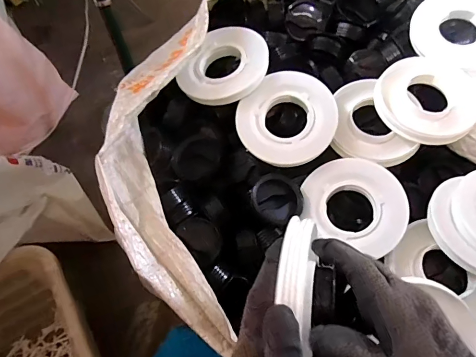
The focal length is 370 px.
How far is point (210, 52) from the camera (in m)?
0.52
